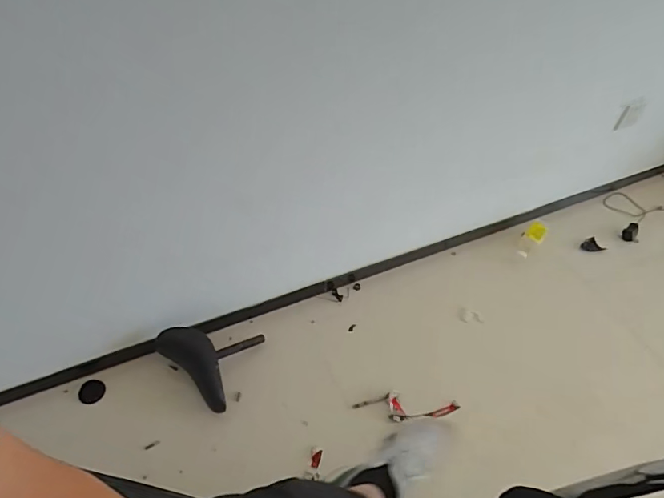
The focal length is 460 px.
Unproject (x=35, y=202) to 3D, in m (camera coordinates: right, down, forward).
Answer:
(-0.692, -0.109, 1.067)

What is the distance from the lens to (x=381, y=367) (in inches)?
44.03

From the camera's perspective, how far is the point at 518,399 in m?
1.142

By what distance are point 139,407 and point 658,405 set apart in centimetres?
123.0

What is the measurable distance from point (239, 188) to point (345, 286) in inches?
16.92

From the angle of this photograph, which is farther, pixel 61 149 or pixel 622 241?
pixel 622 241

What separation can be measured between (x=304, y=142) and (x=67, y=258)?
65.1 centimetres

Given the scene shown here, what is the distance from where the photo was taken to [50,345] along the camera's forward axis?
105.7cm

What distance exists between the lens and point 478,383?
115.2 cm

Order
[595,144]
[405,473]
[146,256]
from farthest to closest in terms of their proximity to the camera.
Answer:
[595,144] > [146,256] > [405,473]

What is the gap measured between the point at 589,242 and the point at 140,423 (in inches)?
52.80

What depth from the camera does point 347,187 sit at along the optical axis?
1014 mm

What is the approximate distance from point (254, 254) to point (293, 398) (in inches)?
13.86

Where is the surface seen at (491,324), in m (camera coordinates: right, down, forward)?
(0.427, 0.203, 1.225)

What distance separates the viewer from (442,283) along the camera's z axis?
4.225 feet

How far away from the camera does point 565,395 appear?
1.149 m

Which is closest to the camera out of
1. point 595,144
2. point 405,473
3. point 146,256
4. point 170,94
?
point 405,473

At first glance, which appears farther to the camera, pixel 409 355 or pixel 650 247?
pixel 650 247

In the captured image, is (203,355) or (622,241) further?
(622,241)

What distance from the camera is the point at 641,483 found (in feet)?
1.550

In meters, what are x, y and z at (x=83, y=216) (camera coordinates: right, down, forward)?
(-0.590, -0.077, 1.086)

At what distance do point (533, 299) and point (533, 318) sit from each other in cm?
5.8

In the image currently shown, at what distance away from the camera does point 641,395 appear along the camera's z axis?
1121 mm
